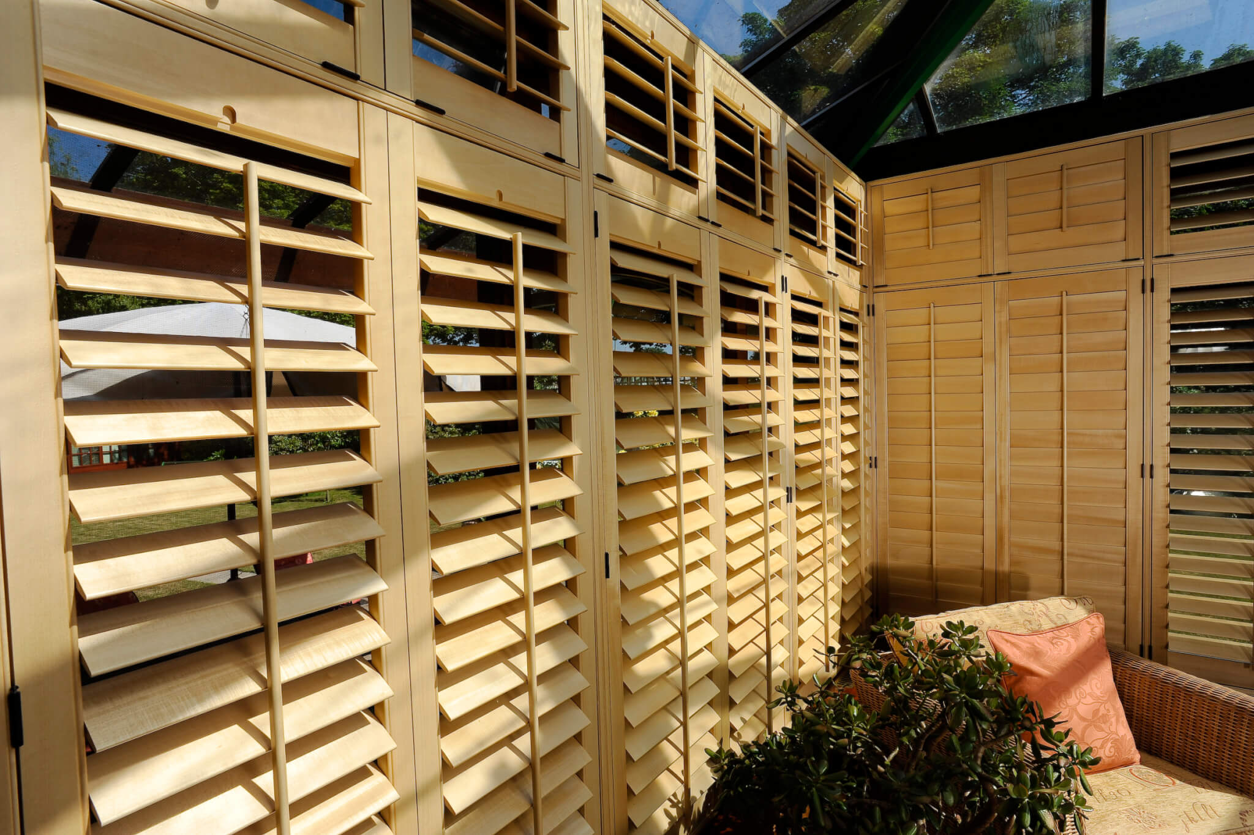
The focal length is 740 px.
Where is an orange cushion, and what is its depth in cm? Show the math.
Position in the image: (1073, 685)
Edges: (1031, 633), (1135, 764)
Apparent size = √((1135 - 1031)² + (764 - 633)²) = 167 px
Actual size ≈ 42.9 cm
Depth = focal length × actual size / apparent size = 740 × 42.9 / 167 = 190.1 cm
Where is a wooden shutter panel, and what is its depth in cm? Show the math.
Position in the image: (752, 492)
Edges: (749, 251), (756, 736)
Apparent size = √((756 - 749)² + (736 - 251)²) = 485 px
Actual size ≈ 132.8 cm
Depth = focal length × actual size / apparent size = 740 × 132.8 / 485 = 202.6 cm
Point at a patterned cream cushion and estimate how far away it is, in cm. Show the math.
Position in the image: (1011, 615)
Edges: (915, 626), (1095, 608)
Apparent size = √((1095 - 915)² + (626 - 608)²) = 181 px
Actual size ≈ 50.9 cm
Depth = focal length × actual size / apparent size = 740 × 50.9 / 181 = 208.1 cm
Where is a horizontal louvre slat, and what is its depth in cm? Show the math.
Position in the image: (198, 153)
Edges: (48, 118), (369, 198)
Apparent size = √((369 - 48)² + (198 - 118)²) = 331 px
Actual size ≈ 40.3 cm
Depth = focal length × actual size / apparent size = 740 × 40.3 / 331 = 90.1 cm
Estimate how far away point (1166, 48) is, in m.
2.611
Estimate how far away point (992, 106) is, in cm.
290.3
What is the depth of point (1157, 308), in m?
2.596
